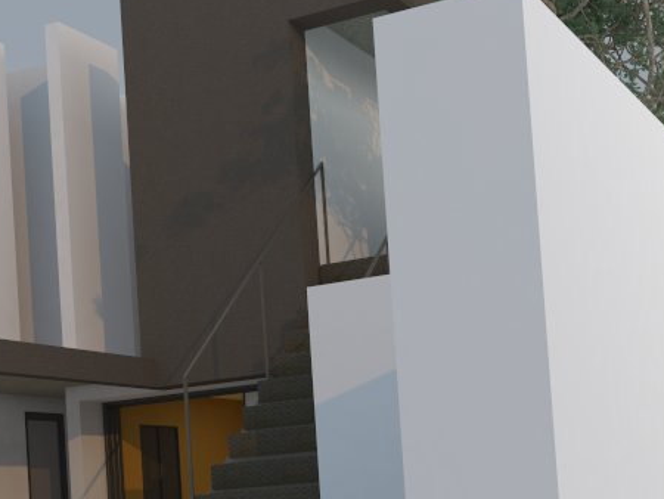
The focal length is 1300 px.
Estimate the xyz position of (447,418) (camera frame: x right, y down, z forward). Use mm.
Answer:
(351, 506, 3907)

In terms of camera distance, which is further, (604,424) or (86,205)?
(86,205)

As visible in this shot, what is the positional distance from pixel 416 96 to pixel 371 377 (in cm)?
457

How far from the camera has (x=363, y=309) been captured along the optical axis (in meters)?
8.60

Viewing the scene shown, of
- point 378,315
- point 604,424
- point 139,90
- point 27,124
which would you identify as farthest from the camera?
point 27,124

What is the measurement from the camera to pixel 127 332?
13512 mm

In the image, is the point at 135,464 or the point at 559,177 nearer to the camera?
the point at 559,177

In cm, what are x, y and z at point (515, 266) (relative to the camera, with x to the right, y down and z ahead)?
(54, 5, 388)

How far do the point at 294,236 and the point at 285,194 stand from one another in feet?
1.28

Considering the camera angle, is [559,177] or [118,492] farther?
[118,492]

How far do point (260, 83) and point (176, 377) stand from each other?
2.69 metres

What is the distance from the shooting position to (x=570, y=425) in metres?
3.90

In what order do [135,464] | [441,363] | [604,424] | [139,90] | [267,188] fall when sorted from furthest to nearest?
[135,464]
[139,90]
[267,188]
[604,424]
[441,363]

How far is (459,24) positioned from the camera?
4.09m

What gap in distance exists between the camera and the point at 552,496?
372 centimetres

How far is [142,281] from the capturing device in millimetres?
12075

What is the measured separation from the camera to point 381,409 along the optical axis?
843 cm

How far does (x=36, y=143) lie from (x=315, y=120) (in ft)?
12.7

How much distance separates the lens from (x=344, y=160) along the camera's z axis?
12.4 metres

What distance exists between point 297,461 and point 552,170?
5432 millimetres

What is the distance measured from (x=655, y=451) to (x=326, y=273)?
6807 mm

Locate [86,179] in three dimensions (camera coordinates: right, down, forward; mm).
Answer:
(-2463, -688, 13343)

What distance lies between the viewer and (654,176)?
5.33 meters
